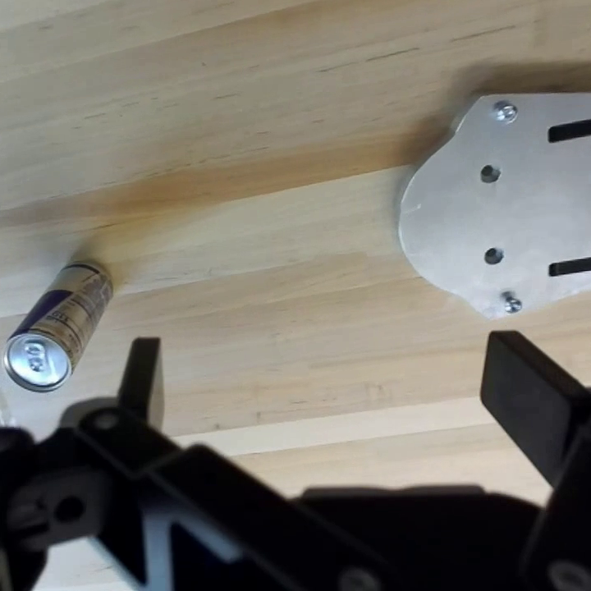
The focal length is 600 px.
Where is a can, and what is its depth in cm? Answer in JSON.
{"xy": [49, 339], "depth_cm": 42.7}
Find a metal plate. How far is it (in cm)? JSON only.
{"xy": [574, 190], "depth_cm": 46.5}
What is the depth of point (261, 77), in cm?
46.0
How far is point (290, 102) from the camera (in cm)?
46.6
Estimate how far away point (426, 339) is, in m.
0.542
